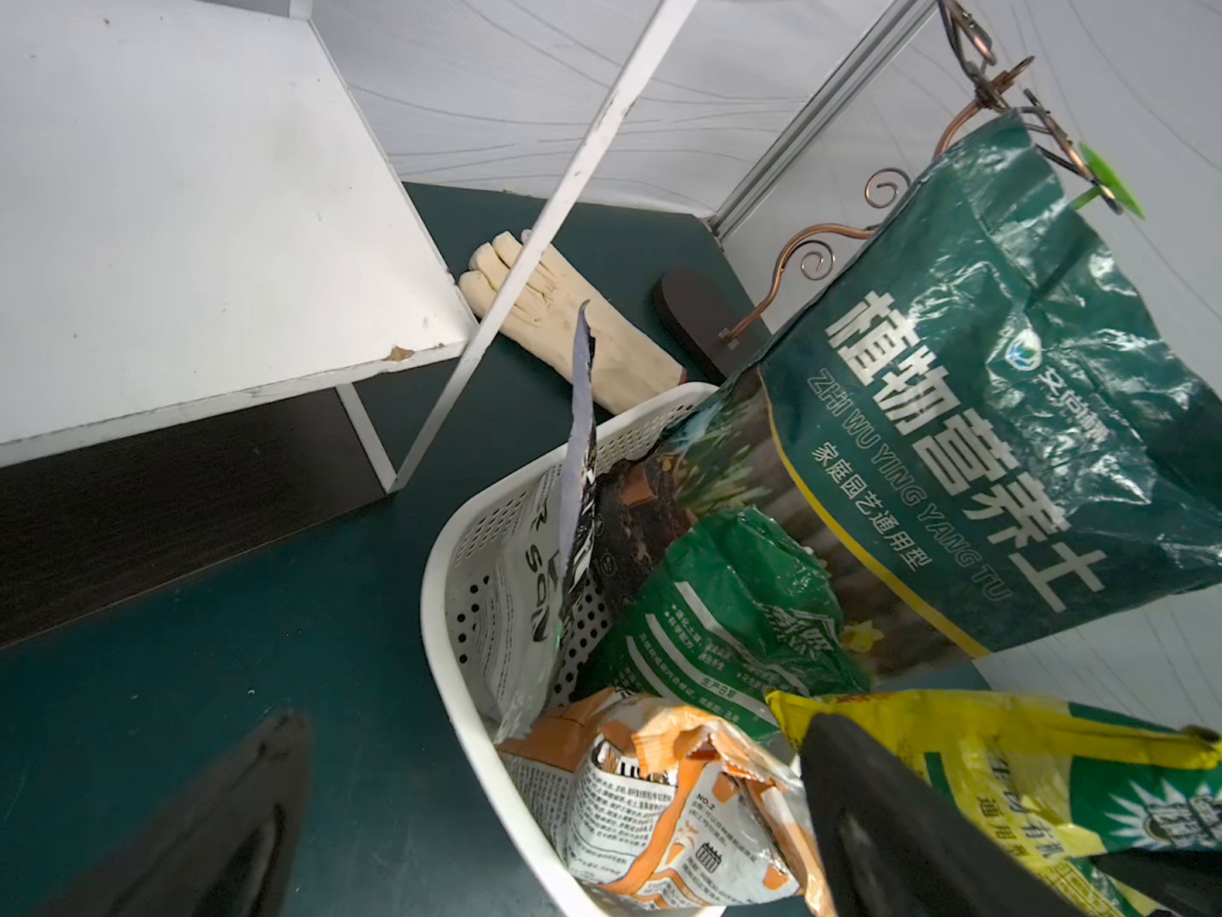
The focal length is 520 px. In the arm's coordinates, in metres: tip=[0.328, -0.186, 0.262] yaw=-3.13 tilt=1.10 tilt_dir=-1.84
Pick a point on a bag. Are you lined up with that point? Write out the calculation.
Bag: pixel (971, 431)
Where the gripper would land, going straight down: (342, 783)
Gap right in the image ≈ 0.214 m
Gap up in the image ≈ 0.127 m
Image right, in the arm's axes = (cos(yaw), sin(yaw)) = (cos(-3.13), sin(-3.13)) = (-1.000, -0.012)
Image up, in the arm's axes = (-sin(yaw), cos(yaw)) = (0.012, -1.000)
Move = gap right · image right + gap up · image up = 0.214 · (-1.000, -0.012) + 0.127 · (0.012, -1.000) = (-0.212, -0.130) m
New position = tip + move = (0.328, -0.186) + (-0.212, -0.130) = (0.116, -0.316) m
Length of the move = √((-0.212)² + (-0.130)²) = 0.249 m
Lined up (within 0.02 m)? 0.249 ≥ 0.02, so no
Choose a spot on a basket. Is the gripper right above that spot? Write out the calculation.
Basket: pixel (465, 553)
Where the gripper would land, going straight down: (342, 783)
Gap right in the image ≈ 0.037 m
Gap up in the image ≈ 0.107 m
Image right, in the arm's axes = (cos(yaw), sin(yaw)) = (cos(-3.13), sin(-3.13)) = (-1.000, -0.012)
Image up, in the arm's axes = (-sin(yaw), cos(yaw)) = (0.012, -1.000)
Move = gap right · image right + gap up · image up = 0.037 · (-1.000, -0.012) + 0.107 · (0.012, -1.000) = (-0.036, -0.107) m
New position = tip + move = (0.328, -0.186) + (-0.036, -0.107) = (0.292, -0.293) m
Length of the move = √((-0.036)² + (-0.107)²) = 0.113 m
Lined up (within 0.02 m)? 0.113 ≥ 0.02, so no
